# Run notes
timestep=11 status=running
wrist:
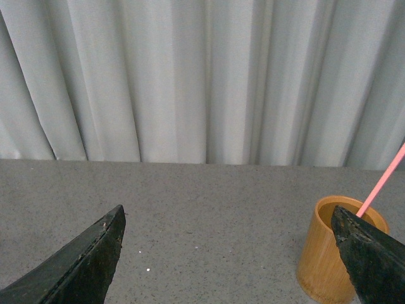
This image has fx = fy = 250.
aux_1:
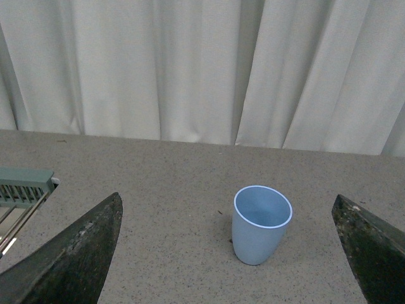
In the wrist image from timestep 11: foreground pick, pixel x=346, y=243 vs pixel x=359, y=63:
pixel x=346, y=243
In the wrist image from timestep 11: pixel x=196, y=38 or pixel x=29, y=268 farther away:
pixel x=196, y=38
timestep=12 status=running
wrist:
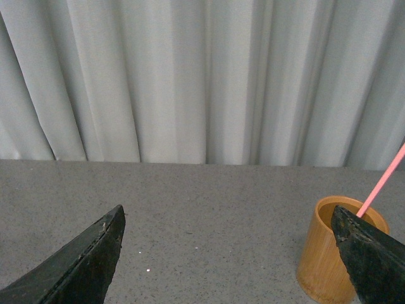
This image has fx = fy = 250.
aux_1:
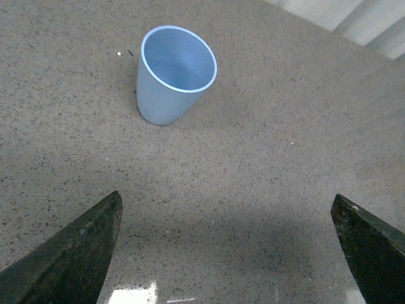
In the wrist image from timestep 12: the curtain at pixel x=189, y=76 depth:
53.6cm
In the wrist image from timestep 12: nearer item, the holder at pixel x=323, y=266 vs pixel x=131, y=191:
the holder at pixel x=323, y=266
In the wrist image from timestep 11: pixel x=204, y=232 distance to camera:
45.4cm
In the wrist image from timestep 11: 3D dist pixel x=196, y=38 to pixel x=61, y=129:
38.7cm
